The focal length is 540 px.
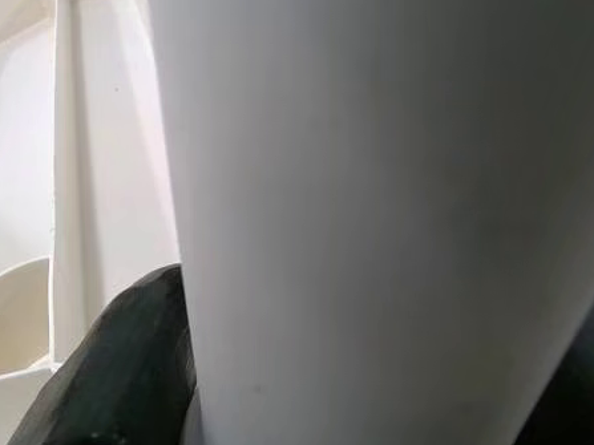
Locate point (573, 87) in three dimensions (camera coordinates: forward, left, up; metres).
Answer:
(0.040, -0.020, 0.010)

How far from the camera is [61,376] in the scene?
6.2 centimetres

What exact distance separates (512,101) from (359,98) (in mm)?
11

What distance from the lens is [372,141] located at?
0.04 m

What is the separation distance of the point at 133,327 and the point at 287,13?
0.04m

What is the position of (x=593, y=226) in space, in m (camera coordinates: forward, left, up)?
(0.049, -0.027, 0.000)

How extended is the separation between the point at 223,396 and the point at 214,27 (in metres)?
0.04

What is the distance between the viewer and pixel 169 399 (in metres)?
0.06

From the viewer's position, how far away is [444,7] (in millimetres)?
37

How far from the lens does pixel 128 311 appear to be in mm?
68

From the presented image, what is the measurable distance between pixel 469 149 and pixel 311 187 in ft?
0.04

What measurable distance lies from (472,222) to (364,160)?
0.44 inches

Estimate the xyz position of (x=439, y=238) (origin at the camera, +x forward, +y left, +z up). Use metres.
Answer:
(0.046, -0.012, -0.001)

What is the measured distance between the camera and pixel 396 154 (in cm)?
4.2

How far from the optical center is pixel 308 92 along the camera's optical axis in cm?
4.1

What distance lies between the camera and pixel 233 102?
4.4 cm

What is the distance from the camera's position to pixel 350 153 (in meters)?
0.04
